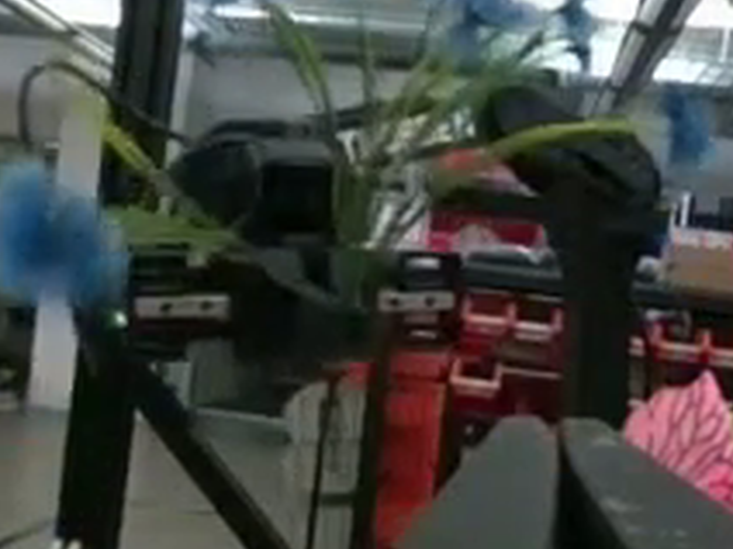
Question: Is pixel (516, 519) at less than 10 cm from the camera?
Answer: Yes.

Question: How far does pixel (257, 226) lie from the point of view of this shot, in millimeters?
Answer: Approx. 629 mm.

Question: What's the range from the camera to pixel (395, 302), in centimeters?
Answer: Approx. 62.2 cm.

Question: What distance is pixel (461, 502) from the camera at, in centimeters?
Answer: Approx. 8.4 cm.

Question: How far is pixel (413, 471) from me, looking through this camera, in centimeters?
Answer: Approx. 258.4 cm.

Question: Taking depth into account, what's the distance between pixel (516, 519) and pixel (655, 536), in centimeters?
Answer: Approx. 1.0 cm.

